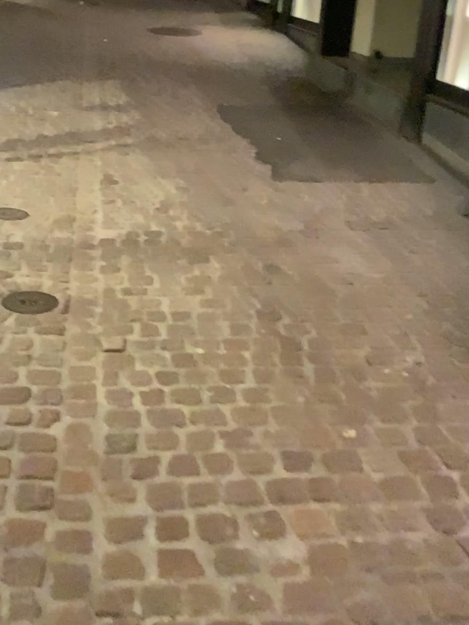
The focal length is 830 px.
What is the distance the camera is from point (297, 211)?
406 cm

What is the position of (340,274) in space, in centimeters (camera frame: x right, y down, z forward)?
(43, -15, 339)

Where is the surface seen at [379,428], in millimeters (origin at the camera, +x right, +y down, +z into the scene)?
(409, 326, 2399)

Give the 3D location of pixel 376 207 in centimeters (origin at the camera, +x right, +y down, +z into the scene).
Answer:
(71, -53, 418)

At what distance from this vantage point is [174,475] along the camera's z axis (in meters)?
2.14

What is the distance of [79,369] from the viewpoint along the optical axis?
8.51 ft

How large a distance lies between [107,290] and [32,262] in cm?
37

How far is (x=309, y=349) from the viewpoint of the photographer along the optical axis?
2.80 meters

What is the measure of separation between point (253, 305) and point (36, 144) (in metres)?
2.36

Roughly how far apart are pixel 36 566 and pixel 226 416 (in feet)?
2.51

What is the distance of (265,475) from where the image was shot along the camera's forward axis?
7.11 ft

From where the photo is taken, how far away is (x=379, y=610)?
179 centimetres

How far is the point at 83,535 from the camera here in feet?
6.31

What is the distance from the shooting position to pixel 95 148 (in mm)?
4865

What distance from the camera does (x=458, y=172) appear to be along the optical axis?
482cm
